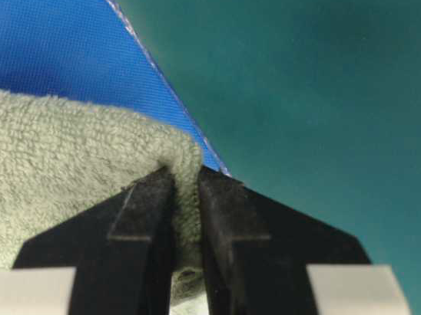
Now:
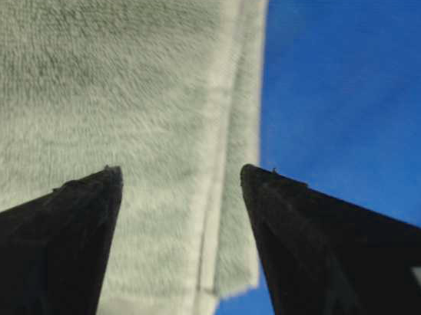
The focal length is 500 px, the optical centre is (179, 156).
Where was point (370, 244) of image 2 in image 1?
on the gripper
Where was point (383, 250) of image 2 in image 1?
on the gripper
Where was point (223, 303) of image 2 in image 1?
out of view
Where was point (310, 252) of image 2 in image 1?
on the gripper
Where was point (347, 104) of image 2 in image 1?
out of view
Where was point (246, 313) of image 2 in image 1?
out of view
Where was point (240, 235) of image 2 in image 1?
out of view
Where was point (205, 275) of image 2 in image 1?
out of view
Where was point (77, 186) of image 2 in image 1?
on the gripper
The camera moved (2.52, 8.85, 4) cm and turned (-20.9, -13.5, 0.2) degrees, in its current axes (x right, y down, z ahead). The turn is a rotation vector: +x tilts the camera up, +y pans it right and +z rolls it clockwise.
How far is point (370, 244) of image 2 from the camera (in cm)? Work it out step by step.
Match in image 1: it moves with the camera, so can't triangulate
Depth: about 8.8 cm
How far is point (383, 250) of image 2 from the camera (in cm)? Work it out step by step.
Match in image 1: it moves with the camera, so can't triangulate
Depth: about 8.6 cm
